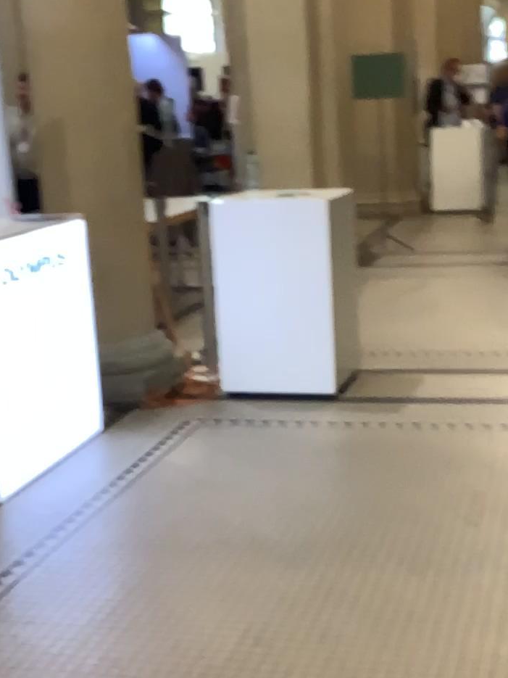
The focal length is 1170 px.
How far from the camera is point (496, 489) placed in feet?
14.3

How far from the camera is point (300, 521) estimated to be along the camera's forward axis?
4.20m

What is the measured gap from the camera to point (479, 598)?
3.47 metres

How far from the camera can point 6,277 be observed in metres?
4.67

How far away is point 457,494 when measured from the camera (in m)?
4.34

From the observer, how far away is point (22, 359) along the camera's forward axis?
15.7 ft

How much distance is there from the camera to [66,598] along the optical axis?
368cm
